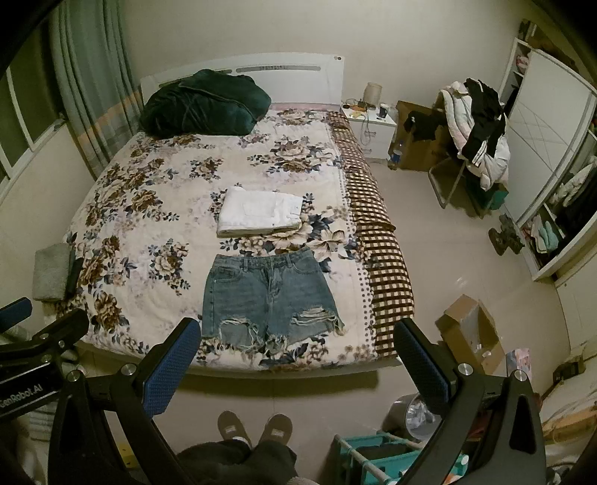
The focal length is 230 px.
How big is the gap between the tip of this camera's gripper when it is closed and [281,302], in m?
0.686

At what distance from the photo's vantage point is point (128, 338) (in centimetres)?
66.9

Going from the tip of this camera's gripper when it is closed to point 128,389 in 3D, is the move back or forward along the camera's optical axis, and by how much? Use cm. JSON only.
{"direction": "back", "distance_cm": 7.7}

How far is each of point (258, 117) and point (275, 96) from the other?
48.1 centimetres

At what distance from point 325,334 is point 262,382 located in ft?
2.018

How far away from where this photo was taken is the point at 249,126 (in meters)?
1.440

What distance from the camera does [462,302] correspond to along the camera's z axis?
1.196m

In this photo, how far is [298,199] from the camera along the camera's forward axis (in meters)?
1.014

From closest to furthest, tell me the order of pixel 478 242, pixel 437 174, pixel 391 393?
pixel 391 393
pixel 478 242
pixel 437 174

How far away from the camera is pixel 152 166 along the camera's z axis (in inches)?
47.70

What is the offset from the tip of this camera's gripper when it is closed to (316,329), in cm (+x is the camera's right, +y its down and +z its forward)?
(6.8, 23.1, 63.1)

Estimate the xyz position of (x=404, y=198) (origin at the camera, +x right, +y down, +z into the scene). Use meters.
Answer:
(0.998, -0.497, 1.916)

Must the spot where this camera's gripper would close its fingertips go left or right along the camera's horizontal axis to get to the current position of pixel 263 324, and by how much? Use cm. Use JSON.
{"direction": "left", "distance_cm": 11.1}

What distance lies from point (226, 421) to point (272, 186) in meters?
1.268

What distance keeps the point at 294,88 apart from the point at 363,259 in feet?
5.811

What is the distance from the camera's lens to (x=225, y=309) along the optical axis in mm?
773

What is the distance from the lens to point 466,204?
1962mm

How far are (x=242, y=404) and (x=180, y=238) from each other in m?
0.909

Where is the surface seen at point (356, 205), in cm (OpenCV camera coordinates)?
(28.6, -22.5, 104.6)

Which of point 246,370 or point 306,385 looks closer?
point 246,370

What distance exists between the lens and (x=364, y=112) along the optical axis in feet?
5.990

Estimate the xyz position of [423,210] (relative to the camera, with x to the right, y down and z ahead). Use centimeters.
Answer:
(116.6, -38.4, 184.7)

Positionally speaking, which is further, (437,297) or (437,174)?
(437,174)

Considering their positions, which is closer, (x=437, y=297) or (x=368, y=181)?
(x=368, y=181)

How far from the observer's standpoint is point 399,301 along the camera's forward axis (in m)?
0.802

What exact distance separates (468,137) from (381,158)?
37.48 inches

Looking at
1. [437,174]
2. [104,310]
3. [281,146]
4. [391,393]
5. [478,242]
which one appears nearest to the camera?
[104,310]
